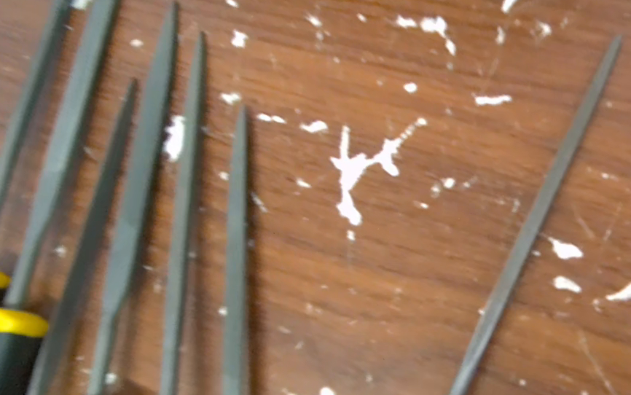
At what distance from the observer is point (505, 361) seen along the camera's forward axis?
10.8 centimetres

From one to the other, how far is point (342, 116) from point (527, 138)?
54mm

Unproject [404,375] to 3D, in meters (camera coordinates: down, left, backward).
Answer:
(0.041, -0.022, -0.117)

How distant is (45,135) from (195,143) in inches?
2.33

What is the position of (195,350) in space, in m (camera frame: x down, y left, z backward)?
(0.040, 0.031, -0.145)

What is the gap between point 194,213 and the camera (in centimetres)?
15.9

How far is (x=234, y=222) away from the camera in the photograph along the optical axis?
0.489 ft

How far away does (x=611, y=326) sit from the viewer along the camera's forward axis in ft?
0.33

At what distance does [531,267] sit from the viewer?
113 mm

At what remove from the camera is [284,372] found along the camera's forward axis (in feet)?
0.43

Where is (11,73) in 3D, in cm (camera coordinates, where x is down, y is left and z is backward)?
(-3.8, 10.1, -21.1)

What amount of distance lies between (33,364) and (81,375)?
0.01m

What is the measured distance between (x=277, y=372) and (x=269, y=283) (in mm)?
23

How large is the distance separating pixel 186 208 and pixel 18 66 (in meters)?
0.09

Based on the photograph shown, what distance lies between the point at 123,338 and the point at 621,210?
0.461ft

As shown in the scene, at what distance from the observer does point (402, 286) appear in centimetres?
12.5

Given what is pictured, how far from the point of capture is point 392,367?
0.12 meters

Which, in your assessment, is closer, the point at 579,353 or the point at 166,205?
the point at 579,353

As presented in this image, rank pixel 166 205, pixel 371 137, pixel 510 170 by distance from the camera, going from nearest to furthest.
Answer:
pixel 510 170
pixel 371 137
pixel 166 205

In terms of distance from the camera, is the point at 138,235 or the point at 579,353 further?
the point at 138,235

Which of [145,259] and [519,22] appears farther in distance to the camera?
[145,259]

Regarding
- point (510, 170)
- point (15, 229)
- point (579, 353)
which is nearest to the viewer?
point (579, 353)

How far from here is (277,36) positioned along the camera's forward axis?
170 millimetres
